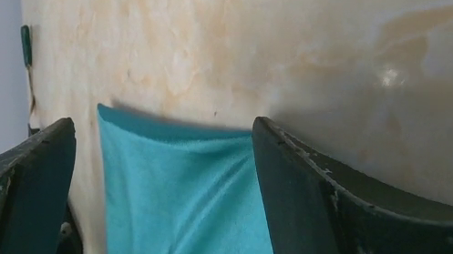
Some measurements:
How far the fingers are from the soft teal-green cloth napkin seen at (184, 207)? 0.087 m
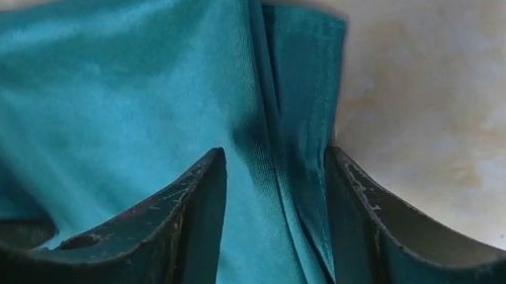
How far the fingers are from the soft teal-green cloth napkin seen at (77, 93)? 0.105 m
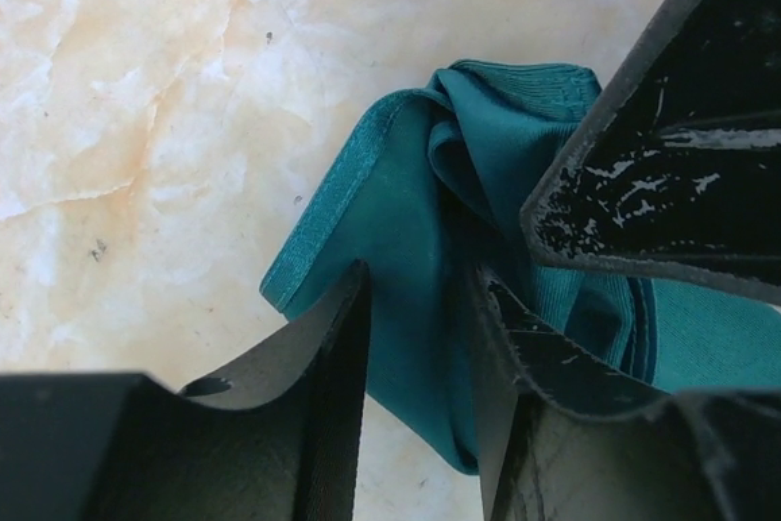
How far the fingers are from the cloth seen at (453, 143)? 0.035 m
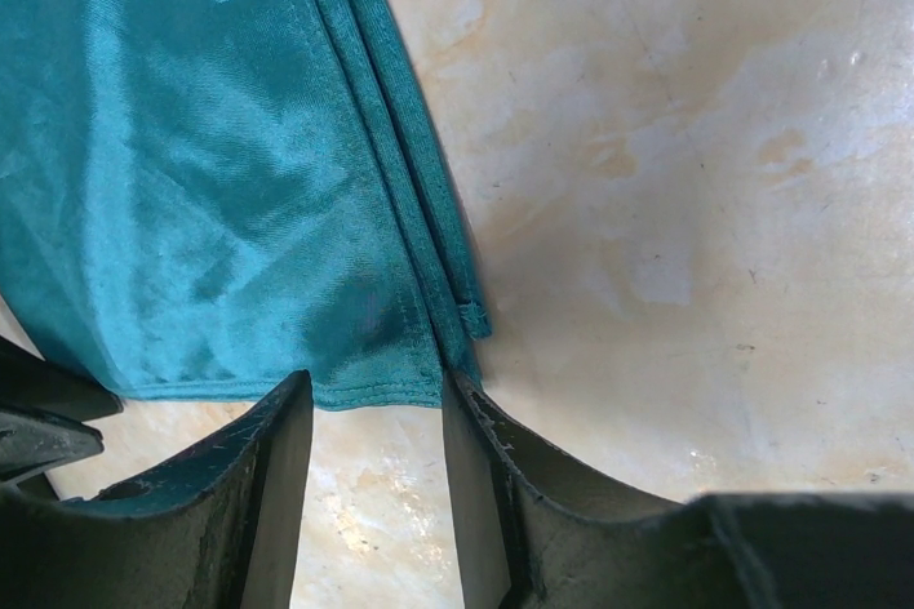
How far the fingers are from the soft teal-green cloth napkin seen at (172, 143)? 0.098 m
